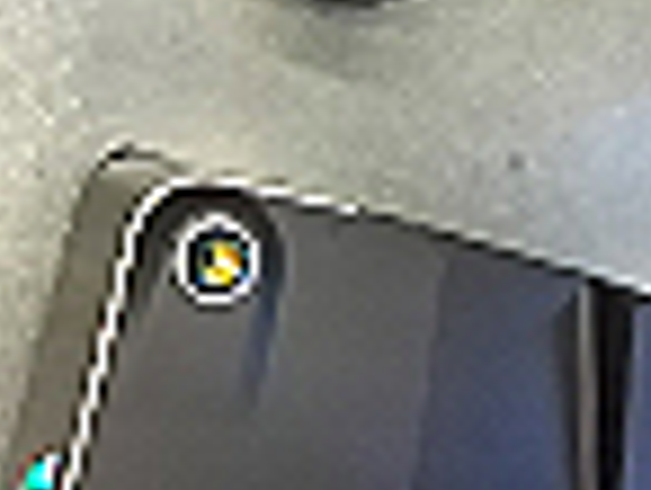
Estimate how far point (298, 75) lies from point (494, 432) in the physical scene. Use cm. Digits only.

42

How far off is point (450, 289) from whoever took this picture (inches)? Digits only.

26

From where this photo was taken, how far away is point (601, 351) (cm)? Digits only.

70

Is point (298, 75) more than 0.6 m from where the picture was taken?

Yes

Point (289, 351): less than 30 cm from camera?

No

